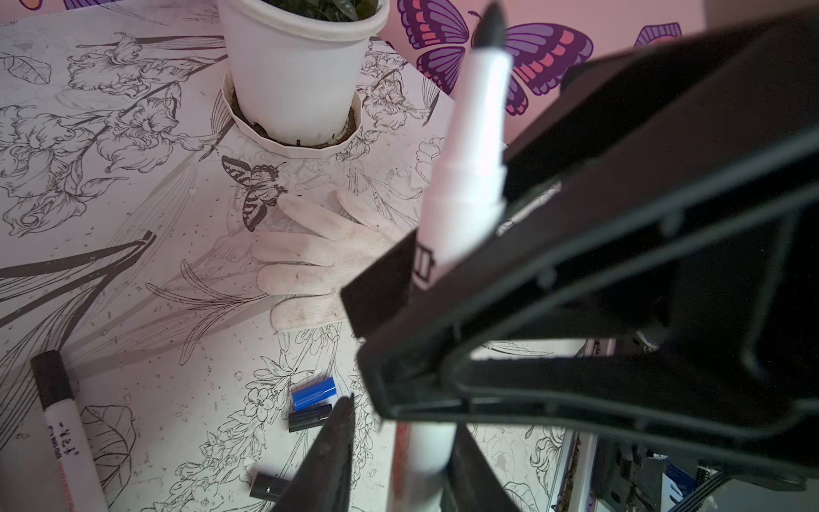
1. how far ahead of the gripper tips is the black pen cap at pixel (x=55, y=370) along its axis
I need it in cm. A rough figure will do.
Approx. 7 cm.
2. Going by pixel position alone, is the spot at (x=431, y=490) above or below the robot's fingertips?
The spot at (x=431, y=490) appears below the robot's fingertips in the photo.
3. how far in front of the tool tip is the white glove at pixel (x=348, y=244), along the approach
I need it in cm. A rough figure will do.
About 22 cm along the axis.
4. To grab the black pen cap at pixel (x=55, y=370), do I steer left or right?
I'm going with left.
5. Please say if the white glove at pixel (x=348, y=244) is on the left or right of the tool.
Left, I think.
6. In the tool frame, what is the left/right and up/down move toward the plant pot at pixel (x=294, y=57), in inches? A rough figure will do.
The sideways and vertical offset from the gripper's axis to the plant pot at pixel (x=294, y=57) is 3 in to the left and 5 in up.
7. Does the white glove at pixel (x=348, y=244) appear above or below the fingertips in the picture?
In the picture, the white glove at pixel (x=348, y=244) is above the fingertips.
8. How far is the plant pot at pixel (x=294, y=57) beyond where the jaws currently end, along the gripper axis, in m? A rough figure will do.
Looks like 0.23 m.
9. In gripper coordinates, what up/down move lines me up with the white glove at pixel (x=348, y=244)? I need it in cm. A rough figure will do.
The gripper's vertical error to the white glove at pixel (x=348, y=244), expressed in its own frame, is 5 cm down.
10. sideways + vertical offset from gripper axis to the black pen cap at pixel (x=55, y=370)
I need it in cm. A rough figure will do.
The gripper should go 23 cm to the left and 7 cm down.
